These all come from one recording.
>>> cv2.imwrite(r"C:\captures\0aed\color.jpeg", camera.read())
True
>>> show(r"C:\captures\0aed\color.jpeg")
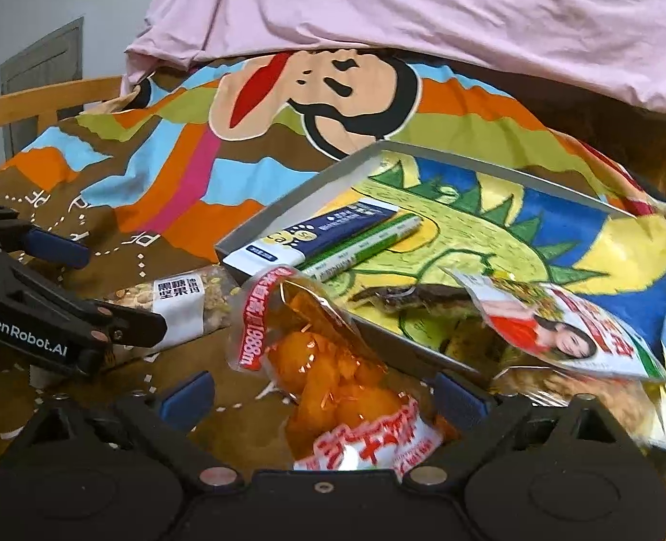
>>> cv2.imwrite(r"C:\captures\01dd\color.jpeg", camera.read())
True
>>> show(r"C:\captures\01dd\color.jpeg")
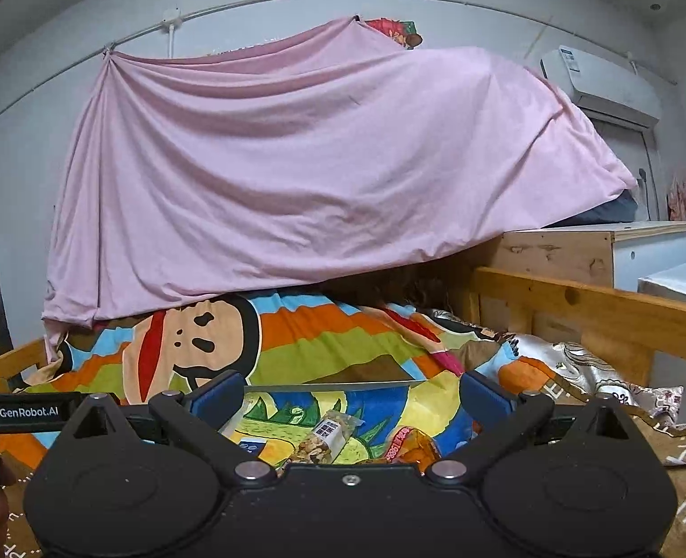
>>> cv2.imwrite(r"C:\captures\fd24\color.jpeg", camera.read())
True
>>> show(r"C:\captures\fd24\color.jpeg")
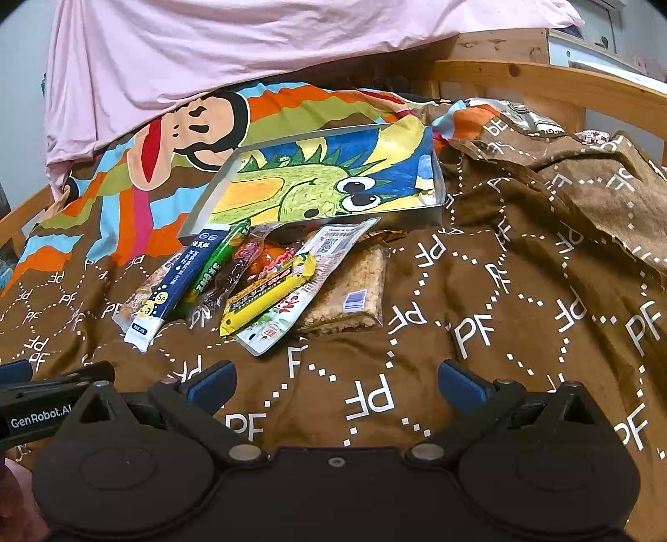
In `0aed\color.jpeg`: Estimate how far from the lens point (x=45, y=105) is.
Approx. 46.8 cm.

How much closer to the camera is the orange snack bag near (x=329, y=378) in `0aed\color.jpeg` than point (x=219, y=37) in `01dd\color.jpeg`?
79.3 cm.

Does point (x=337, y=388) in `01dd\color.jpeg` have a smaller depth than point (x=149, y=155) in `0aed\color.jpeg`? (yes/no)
No.

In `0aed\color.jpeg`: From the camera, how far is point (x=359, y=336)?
Approx. 19.0 cm.

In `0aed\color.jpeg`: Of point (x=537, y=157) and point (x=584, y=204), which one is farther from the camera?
Point (x=537, y=157).

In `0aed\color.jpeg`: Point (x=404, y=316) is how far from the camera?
Approx. 23.5 cm.

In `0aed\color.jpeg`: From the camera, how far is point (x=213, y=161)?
Approx. 38.9 cm.

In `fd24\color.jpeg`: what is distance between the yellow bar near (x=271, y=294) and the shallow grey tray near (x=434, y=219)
Approx. 18.7 cm.

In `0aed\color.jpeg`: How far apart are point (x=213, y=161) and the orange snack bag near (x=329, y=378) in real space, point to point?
Approx. 31.8 cm.

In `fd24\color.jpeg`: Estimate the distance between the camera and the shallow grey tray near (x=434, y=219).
Approx. 31.9 cm.

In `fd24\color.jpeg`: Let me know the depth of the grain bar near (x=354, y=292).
Approx. 24.0 cm.

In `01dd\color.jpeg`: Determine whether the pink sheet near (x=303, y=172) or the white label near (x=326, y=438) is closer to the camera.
The white label.

